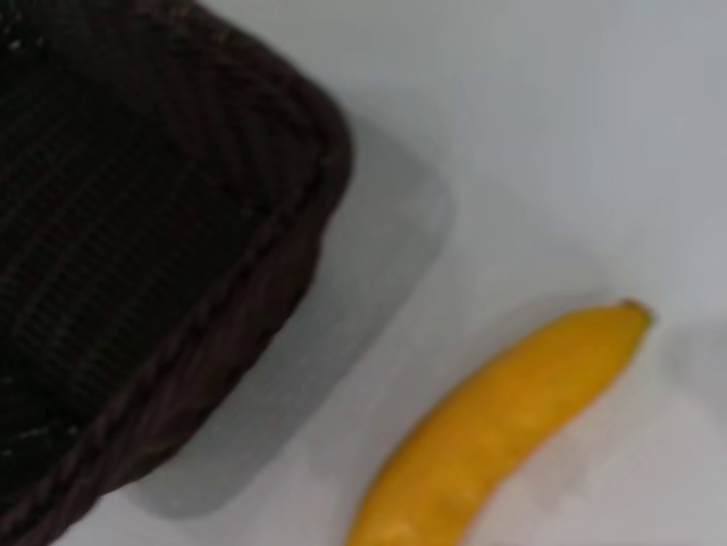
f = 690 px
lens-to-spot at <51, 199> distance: 356 millimetres
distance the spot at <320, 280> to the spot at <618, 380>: 139 millimetres
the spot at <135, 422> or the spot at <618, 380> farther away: the spot at <618, 380>
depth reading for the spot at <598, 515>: 270 millimetres
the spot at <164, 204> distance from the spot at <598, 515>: 245 millimetres
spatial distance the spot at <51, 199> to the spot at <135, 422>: 195 millimetres
